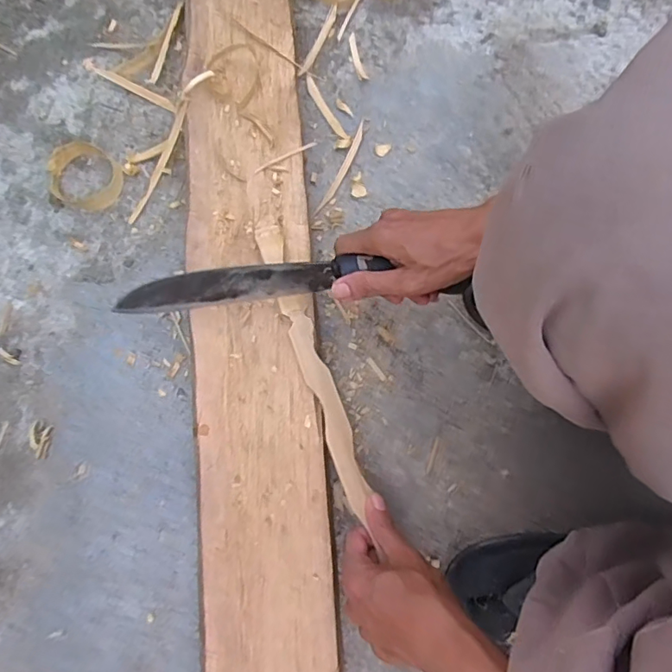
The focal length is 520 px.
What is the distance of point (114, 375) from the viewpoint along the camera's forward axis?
529 mm

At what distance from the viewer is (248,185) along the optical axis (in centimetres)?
51.4

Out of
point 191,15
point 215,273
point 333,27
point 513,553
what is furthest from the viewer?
point 333,27

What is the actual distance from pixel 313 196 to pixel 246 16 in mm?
196

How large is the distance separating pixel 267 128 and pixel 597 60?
397mm

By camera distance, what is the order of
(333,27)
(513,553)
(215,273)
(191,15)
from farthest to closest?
(333,27) > (191,15) > (513,553) > (215,273)

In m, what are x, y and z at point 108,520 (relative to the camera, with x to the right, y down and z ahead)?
(-0.222, 0.180, 0.503)

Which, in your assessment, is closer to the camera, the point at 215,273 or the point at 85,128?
the point at 215,273

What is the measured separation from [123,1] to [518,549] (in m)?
0.738

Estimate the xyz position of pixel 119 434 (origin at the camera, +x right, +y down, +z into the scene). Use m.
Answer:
(-0.217, 0.099, 0.517)

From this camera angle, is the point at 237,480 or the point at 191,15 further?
the point at 191,15

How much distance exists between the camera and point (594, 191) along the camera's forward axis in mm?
136

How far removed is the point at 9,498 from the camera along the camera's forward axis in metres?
0.507

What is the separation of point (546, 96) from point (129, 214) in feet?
1.592

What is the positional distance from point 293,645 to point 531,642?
10.15 inches

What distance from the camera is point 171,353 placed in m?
0.531

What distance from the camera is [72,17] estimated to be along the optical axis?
23.90 inches

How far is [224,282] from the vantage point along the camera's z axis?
0.436 meters

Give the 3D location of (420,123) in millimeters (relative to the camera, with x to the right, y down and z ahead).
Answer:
(96, -242, 587)

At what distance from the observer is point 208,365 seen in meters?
0.481

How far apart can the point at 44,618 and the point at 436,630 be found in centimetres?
37.6

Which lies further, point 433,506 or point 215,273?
point 433,506

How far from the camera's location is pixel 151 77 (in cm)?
57.9
